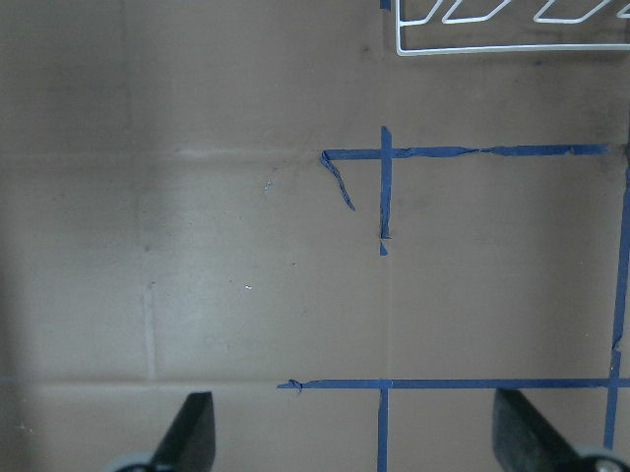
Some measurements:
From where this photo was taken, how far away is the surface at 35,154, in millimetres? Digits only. 463
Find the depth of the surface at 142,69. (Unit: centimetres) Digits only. 44.8
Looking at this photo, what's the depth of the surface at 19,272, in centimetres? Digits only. 48.2
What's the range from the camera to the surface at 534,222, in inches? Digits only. 18.0
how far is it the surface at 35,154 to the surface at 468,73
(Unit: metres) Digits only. 0.437
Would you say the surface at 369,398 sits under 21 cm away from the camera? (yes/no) No
